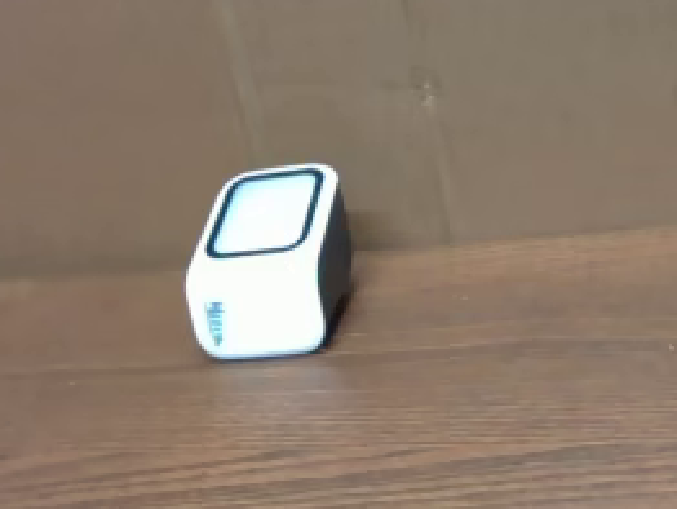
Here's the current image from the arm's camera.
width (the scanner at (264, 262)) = 4.4 inches
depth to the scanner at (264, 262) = 20.6 inches
